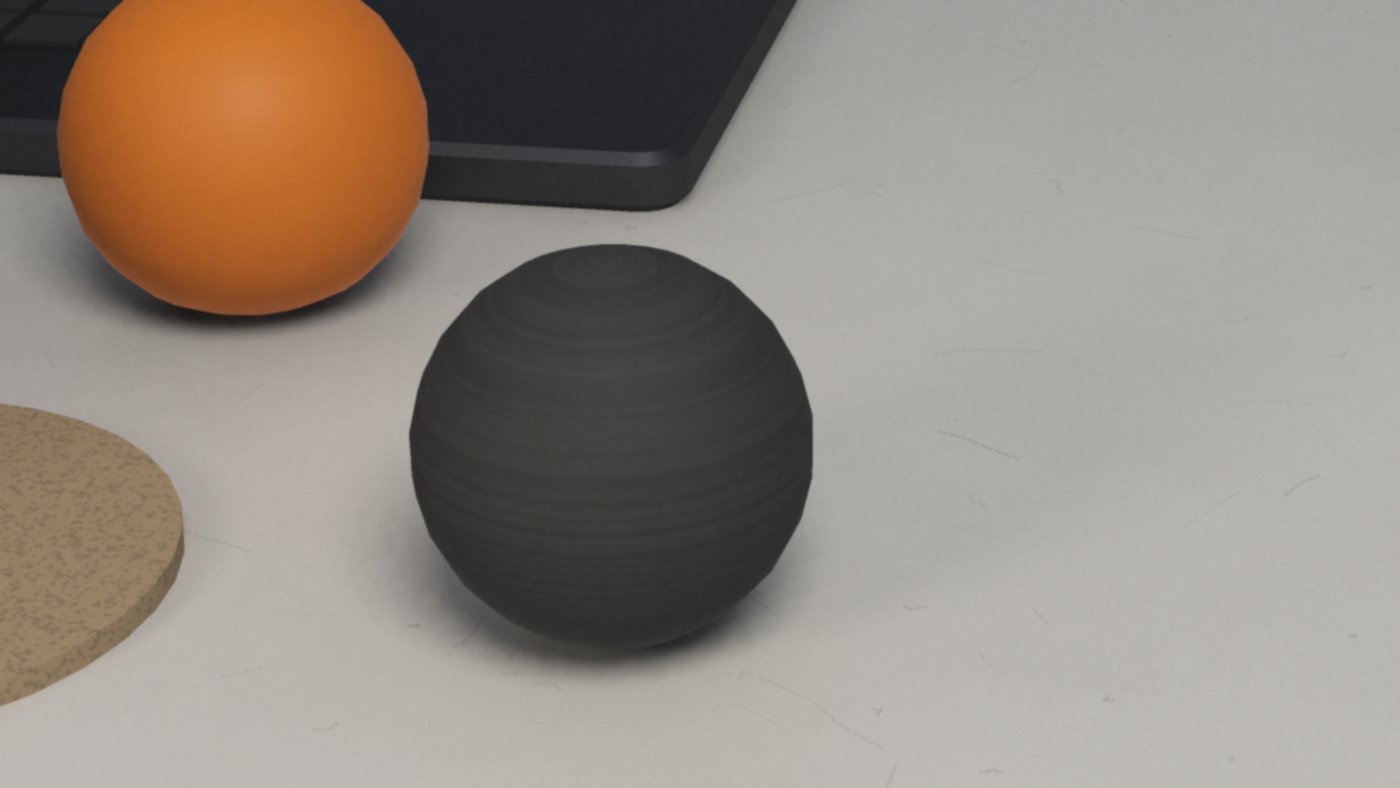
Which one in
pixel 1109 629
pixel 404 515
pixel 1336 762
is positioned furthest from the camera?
pixel 404 515

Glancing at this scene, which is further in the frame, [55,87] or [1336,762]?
[55,87]

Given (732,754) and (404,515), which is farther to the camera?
(404,515)

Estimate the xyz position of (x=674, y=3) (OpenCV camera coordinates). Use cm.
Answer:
(-0.5, -8.2, 67.3)

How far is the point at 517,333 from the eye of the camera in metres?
0.427

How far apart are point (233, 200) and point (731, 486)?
0.452 ft

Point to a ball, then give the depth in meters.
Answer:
[611, 445], 0.419 meters

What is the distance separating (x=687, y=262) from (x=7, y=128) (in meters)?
0.224

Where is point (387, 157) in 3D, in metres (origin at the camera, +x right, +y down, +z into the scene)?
(-0.053, -0.040, 0.539)

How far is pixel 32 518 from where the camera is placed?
48.4 cm

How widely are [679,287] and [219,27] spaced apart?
133 millimetres

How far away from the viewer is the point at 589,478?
42.0 cm

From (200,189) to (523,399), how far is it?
124 millimetres

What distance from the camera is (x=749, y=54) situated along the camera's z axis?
25.69 inches

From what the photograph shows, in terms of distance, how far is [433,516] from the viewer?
0.436 meters

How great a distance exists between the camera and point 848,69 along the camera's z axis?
66.9 centimetres

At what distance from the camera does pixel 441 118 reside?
614mm

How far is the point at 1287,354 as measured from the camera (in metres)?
0.537
